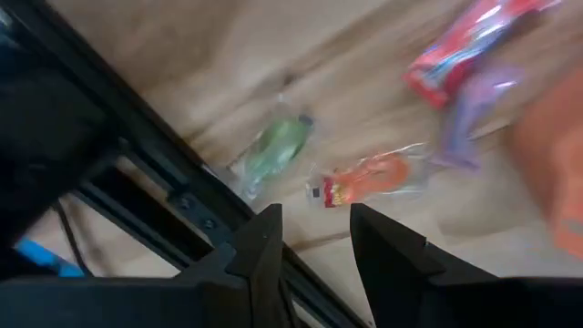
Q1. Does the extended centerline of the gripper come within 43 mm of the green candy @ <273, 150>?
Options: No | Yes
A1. Yes

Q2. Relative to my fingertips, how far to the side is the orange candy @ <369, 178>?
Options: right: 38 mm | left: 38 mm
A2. right: 38 mm

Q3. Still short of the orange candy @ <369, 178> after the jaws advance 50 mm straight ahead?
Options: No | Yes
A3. Yes

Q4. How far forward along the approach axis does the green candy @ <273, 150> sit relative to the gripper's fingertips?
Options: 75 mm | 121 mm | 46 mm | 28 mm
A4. 75 mm

